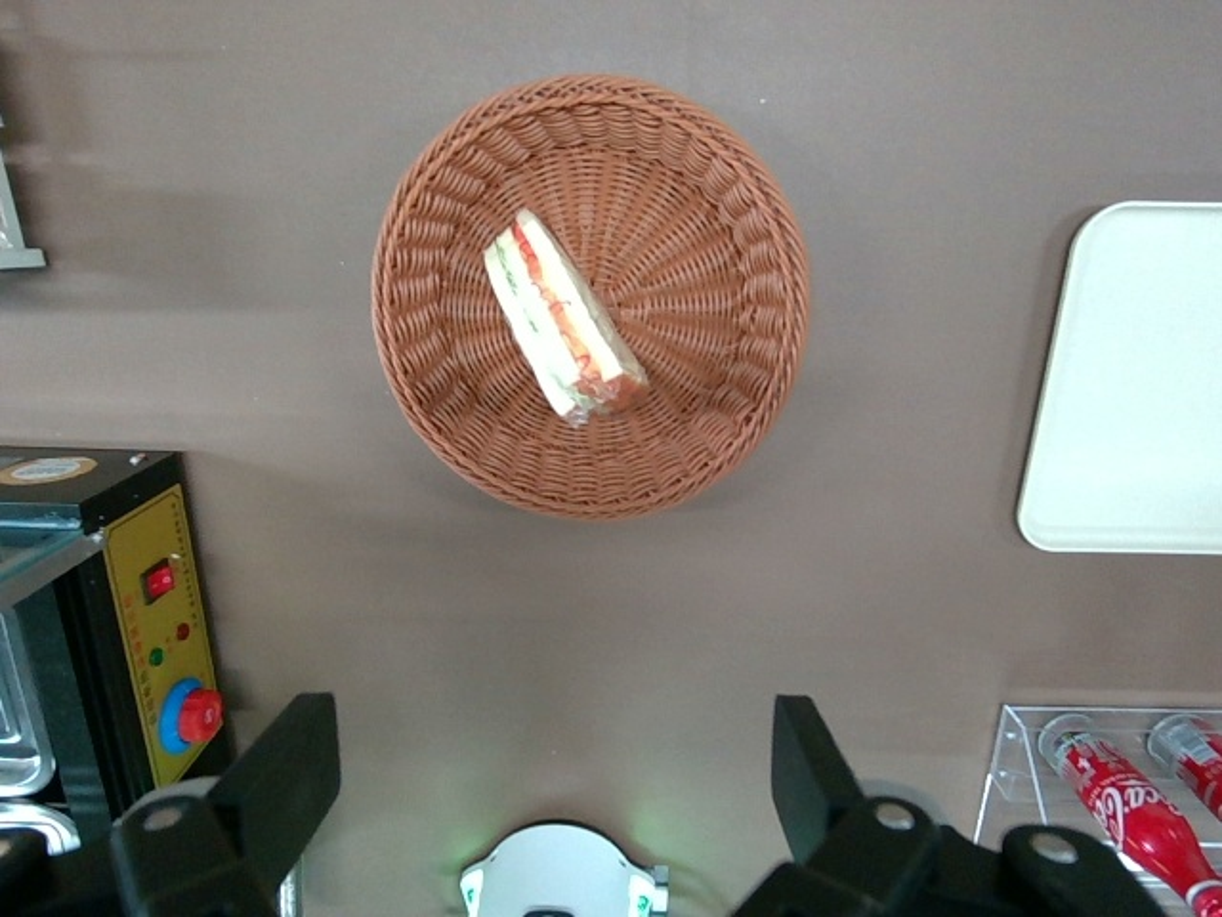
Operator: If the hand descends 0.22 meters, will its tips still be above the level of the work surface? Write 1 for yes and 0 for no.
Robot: 1.
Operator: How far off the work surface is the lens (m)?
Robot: 0.556 meters.
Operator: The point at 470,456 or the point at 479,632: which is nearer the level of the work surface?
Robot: The point at 479,632.
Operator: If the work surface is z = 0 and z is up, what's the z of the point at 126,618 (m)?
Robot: 0.104 meters.
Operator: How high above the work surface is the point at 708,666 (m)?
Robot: 0.000 meters.
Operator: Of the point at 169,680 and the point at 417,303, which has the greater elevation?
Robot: The point at 169,680.
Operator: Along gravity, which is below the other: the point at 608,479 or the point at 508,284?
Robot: The point at 608,479.
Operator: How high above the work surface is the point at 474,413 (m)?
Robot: 0.018 meters.
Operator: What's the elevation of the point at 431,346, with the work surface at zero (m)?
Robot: 0.025 meters.
